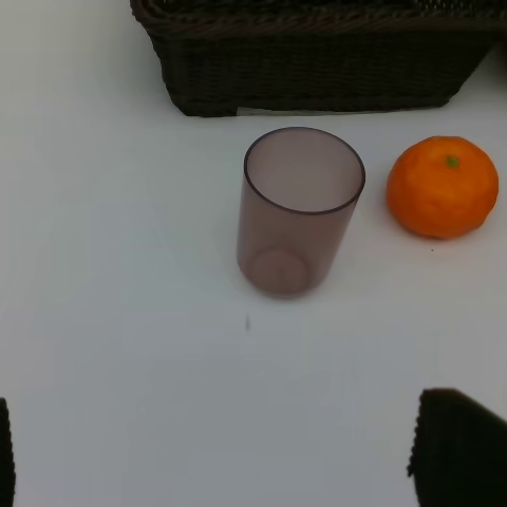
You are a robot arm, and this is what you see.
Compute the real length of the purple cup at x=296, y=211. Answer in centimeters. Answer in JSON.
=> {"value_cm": 11.1}
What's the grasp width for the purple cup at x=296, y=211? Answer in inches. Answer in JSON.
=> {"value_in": 2.6}
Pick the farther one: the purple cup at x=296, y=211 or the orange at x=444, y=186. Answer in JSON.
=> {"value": "orange"}
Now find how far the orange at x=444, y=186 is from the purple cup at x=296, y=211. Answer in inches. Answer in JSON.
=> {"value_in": 5.4}
